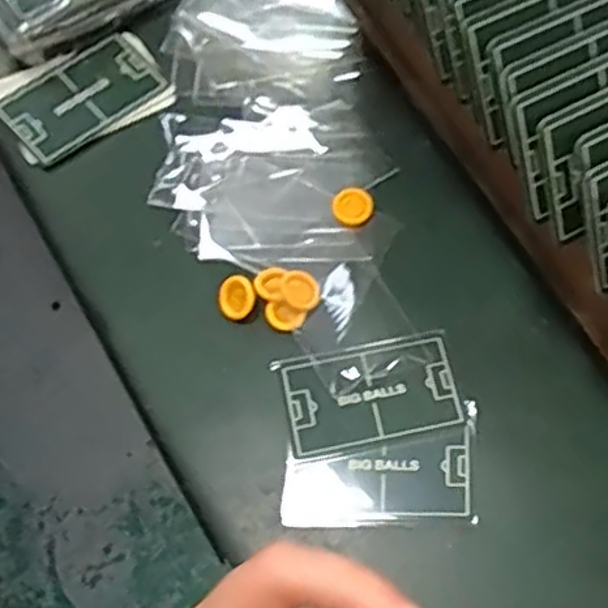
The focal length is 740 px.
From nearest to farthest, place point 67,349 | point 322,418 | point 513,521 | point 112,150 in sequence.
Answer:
1. point 513,521
2. point 322,418
3. point 112,150
4. point 67,349

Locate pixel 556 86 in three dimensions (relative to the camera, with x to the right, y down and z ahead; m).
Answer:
(0.100, -0.084, 0.298)

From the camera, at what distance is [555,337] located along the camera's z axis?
0.358 meters

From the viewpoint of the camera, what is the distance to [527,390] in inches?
13.69

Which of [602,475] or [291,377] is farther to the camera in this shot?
[291,377]

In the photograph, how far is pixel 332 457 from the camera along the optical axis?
13.51 inches

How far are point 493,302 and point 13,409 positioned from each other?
3.412ft

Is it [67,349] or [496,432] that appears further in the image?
[67,349]

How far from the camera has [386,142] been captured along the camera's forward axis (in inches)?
17.03

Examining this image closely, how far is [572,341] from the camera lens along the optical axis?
354mm

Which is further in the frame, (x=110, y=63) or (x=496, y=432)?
(x=110, y=63)

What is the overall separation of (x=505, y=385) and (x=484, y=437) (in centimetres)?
3.0

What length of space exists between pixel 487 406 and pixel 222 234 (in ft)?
0.546

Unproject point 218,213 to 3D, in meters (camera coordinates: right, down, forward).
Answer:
(-0.041, -0.044, 0.419)

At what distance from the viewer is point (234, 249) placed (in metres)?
0.412

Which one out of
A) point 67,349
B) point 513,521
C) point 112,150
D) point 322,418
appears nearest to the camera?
point 513,521

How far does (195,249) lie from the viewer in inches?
16.36

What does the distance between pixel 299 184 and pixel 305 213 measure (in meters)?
0.017

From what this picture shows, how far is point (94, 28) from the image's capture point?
0.483 m

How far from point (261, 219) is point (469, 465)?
0.172 m

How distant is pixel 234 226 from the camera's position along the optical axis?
415 mm

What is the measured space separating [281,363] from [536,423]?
0.421 feet

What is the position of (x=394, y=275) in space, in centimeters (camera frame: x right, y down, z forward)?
(4.9, -1.3, 39.2)
